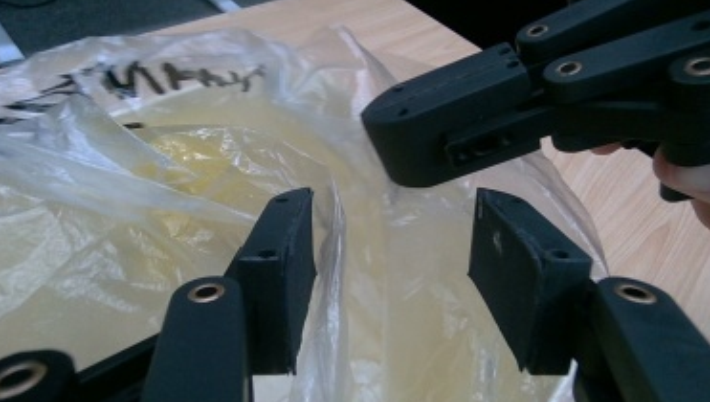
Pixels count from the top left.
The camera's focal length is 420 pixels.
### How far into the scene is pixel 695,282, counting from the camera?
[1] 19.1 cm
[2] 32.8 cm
[2] 32.8 cm

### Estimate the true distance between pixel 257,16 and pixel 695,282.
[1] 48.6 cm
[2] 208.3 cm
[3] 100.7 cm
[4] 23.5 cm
[1] 48.6 cm

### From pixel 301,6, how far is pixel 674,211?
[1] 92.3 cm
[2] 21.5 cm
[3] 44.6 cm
[3] 44.6 cm

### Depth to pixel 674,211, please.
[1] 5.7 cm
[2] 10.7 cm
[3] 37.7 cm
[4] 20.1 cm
[3] 37.7 cm

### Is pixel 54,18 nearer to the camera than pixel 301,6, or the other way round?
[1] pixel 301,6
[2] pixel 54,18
[1] pixel 301,6

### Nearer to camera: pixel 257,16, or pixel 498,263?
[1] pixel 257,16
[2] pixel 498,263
[2] pixel 498,263

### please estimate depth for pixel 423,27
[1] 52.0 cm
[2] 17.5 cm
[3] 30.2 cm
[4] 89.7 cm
[1] 52.0 cm

